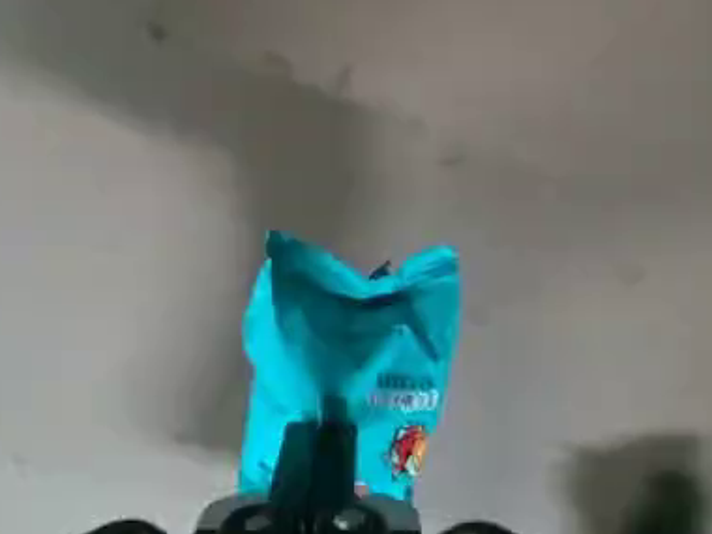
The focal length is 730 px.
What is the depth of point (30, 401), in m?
0.211
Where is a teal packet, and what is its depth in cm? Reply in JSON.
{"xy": [334, 336], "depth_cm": 15.2}
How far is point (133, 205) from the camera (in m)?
0.213
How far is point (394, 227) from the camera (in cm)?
23.0
